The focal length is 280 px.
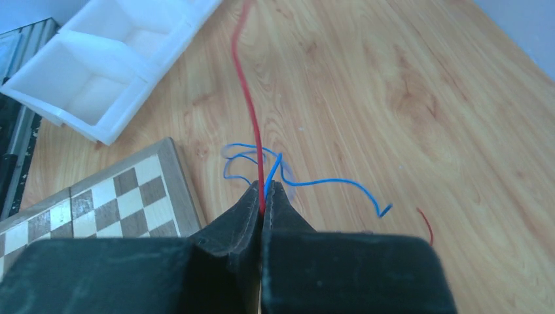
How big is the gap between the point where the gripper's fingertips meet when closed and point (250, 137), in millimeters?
225

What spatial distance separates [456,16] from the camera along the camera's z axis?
1.294ft

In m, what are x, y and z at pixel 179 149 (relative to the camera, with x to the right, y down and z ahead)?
(-0.126, -0.008, 0.371)

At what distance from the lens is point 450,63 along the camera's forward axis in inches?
14.23

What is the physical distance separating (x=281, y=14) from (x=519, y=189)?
1.334ft

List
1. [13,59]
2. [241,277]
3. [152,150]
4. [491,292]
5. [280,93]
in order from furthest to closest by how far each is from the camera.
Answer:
[13,59]
[280,93]
[152,150]
[491,292]
[241,277]

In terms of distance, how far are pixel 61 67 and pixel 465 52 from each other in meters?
0.596

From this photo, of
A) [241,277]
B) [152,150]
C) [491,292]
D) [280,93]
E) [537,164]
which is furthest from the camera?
[280,93]

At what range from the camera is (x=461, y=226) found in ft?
0.892

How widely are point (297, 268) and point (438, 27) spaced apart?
1.537 feet

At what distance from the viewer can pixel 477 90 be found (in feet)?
1.100

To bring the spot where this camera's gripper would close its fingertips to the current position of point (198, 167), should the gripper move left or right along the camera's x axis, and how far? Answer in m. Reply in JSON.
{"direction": "left", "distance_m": 0.093}

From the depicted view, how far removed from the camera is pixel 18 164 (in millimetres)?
432

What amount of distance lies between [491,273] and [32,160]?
0.606 metres

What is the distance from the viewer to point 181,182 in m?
0.330

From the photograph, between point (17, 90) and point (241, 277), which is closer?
point (241, 277)

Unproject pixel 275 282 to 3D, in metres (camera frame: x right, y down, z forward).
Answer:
(0.000, 0.014, 0.030)

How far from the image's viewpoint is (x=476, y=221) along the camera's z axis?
27.1 centimetres

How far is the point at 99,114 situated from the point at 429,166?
0.476 meters

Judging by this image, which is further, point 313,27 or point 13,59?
point 13,59

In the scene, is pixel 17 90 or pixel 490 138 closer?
pixel 490 138

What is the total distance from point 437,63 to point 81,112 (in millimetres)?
540

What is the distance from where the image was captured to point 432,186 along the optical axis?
0.295 m

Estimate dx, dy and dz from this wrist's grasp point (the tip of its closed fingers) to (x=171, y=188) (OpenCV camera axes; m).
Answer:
(-0.114, 0.021, 0.179)

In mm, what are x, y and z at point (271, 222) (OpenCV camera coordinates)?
(-1, 21, 89)

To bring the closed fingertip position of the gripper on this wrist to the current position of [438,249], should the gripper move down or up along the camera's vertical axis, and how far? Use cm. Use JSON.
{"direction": "down", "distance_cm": 7.2}

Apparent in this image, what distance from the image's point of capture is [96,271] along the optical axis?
3.1 cm
